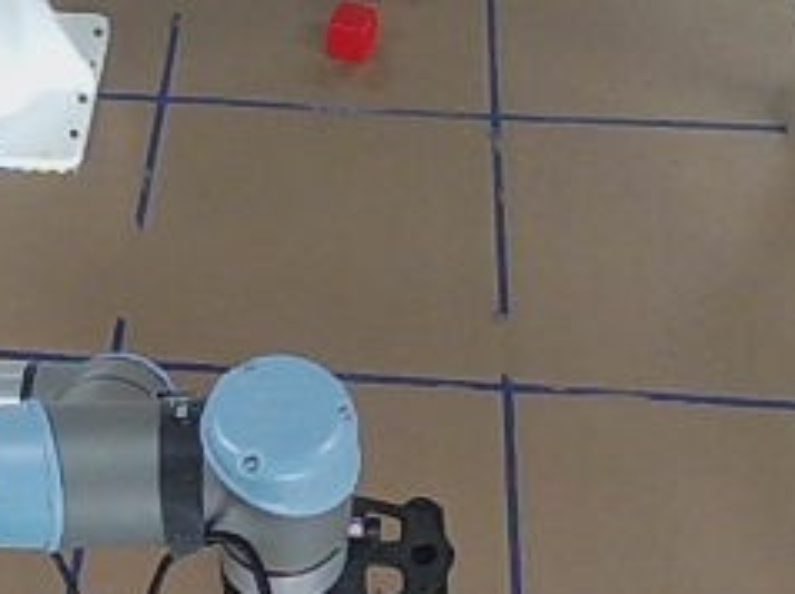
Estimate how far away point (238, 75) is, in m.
1.512
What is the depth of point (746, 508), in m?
1.161
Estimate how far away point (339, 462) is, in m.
0.584
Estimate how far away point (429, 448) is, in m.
1.197
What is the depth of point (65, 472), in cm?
59.8
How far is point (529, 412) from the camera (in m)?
1.224
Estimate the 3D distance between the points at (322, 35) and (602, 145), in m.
0.377
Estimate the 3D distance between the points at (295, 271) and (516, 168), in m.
0.301
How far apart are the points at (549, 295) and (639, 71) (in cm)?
39.4
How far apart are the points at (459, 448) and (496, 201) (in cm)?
34.2
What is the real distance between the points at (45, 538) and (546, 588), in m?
0.622
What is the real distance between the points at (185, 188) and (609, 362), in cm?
50.7
